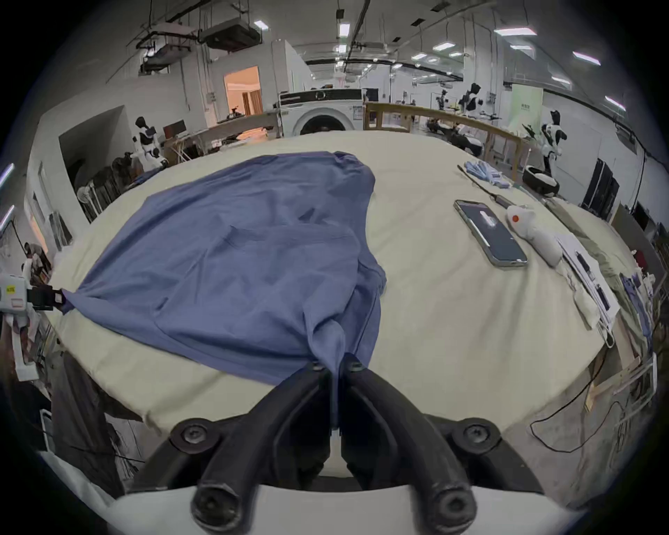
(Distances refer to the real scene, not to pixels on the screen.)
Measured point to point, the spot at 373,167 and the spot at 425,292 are 344 mm apart.
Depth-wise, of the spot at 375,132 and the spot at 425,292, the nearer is the spot at 425,292.
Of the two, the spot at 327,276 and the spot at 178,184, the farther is the spot at 178,184.
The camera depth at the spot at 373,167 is 403 mm.
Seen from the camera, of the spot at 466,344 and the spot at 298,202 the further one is the spot at 298,202.
